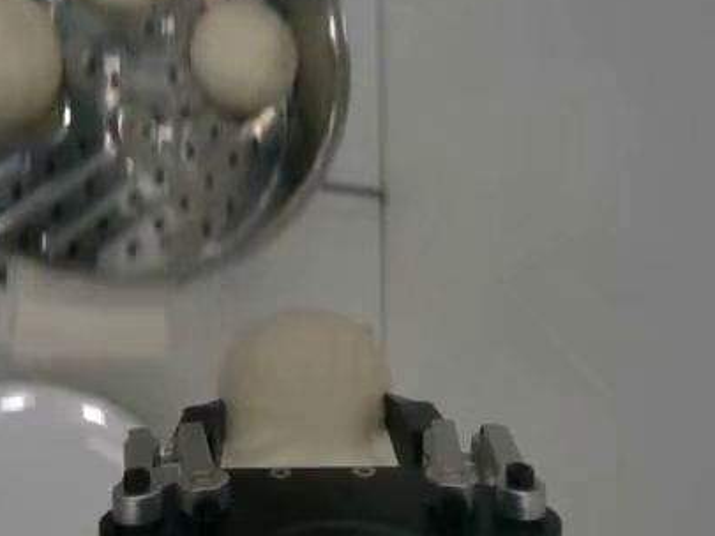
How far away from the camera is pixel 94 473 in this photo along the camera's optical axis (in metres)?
0.444

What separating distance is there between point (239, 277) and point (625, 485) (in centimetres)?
57.7

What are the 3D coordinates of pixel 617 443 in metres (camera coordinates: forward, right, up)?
(0.784, 0.328, -0.225)

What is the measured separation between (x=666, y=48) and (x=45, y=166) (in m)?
0.940

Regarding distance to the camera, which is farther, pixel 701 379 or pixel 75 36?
pixel 701 379

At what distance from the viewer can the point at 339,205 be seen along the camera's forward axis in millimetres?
627

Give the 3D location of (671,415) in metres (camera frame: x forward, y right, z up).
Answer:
(0.846, 0.424, -0.202)

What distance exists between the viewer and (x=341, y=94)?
0.379 metres

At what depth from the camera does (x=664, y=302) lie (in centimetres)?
87.2

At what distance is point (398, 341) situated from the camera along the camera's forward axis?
623 mm

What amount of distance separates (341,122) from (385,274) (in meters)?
0.290

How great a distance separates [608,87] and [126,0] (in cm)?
71.8

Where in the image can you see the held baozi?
(304, 379)

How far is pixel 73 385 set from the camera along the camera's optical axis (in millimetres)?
449

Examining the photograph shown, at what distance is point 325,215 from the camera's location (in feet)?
2.019

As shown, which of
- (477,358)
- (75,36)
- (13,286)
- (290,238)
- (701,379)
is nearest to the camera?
(13,286)

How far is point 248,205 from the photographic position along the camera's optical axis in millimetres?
398

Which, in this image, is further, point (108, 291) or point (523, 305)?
point (523, 305)
